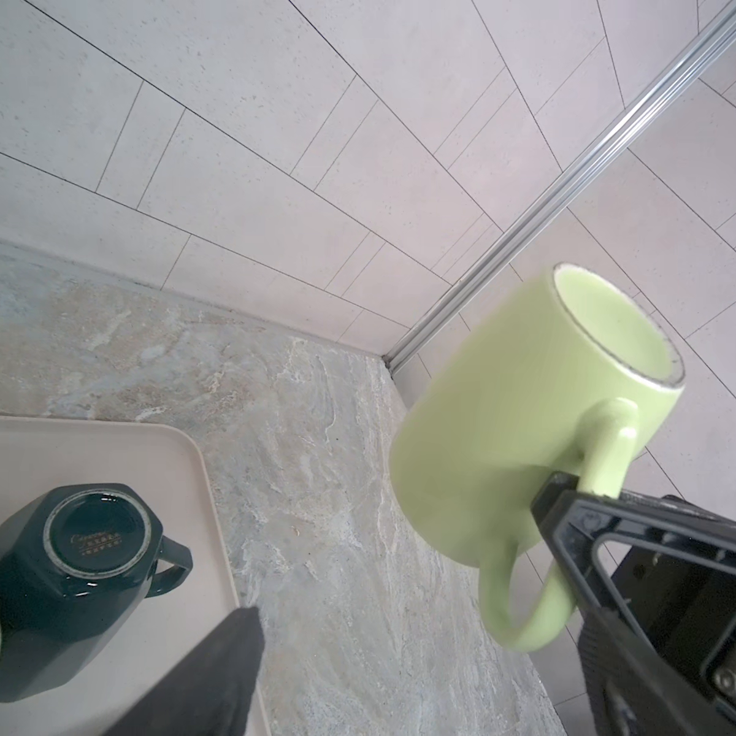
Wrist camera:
Query: If the camera may only move in a straight line, which of the dark mug @ column 62, row 571 or the green mug @ column 557, row 389 is the longer trip to bump?
Result: the dark mug
Query: Which side of the green mug @ column 557, row 389, left or right in the camera view, faces away from the dark mug @ column 62, row 571?
Result: right
Query: If you were aiming the camera, would you swing it right or left to put the dark mug @ column 62, row 571 dead centre?
Result: left
Query: Suppose the picture is shown in a mirror. Does the green mug @ column 557, row 389 then appear on the left?
Result: yes
Query: If a loop walks image rows from top to bottom, which of the dark mug @ column 62, row 571 or the green mug @ column 557, row 389 does it hit last?
Result: the dark mug
Query: Is the sign of range_to(the dark mug @ column 62, row 571) minus range_to(the green mug @ column 557, row 389) positive or negative?
Result: positive
